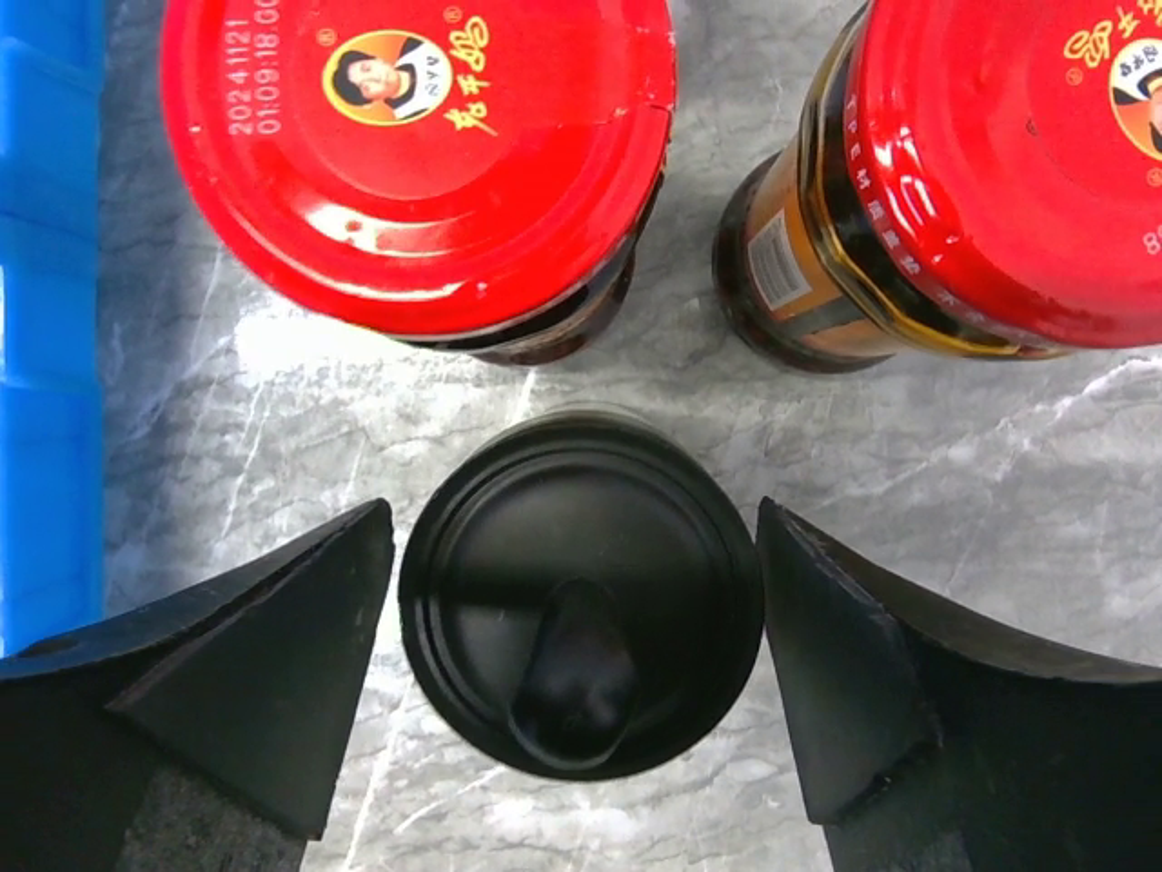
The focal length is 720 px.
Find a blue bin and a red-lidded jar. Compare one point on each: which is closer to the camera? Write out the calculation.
Blue bin: at (49, 37), depth ≈ 18.3 cm
Red-lidded jar: at (433, 171), depth ≈ 8.8 cm
Comparison: 8.8 < 18.3
Answer: red-lidded jar
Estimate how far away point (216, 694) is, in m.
0.085
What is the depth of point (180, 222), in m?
0.224
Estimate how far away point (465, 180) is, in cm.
8.8
